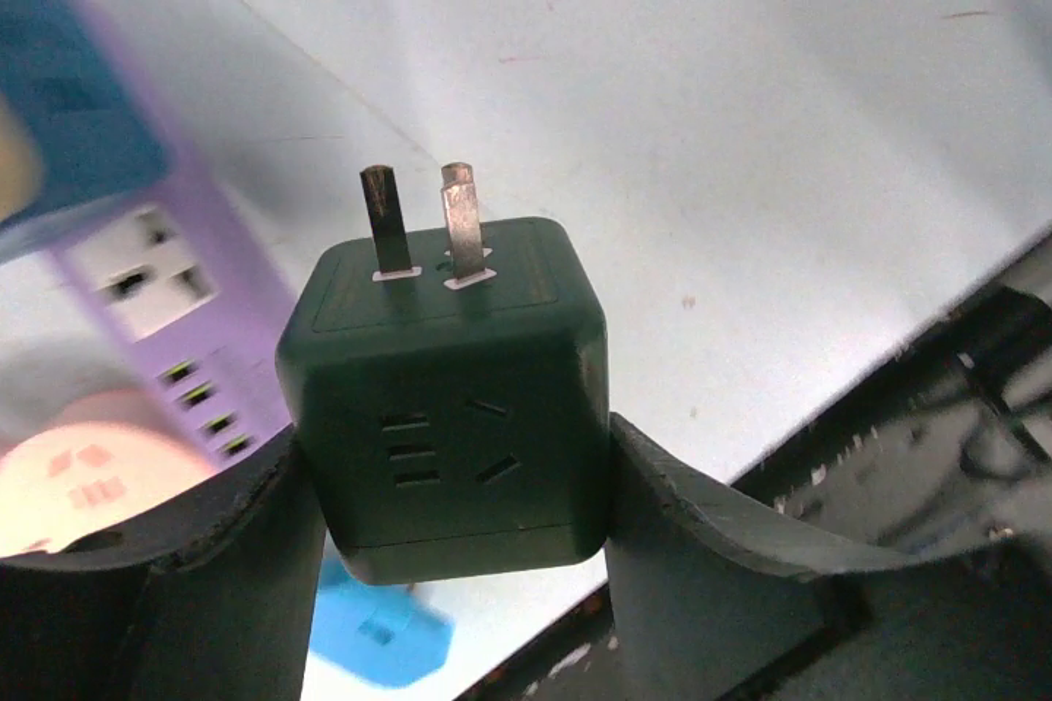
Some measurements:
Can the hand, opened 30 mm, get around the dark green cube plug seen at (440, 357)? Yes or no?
No
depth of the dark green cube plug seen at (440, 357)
9.4 cm
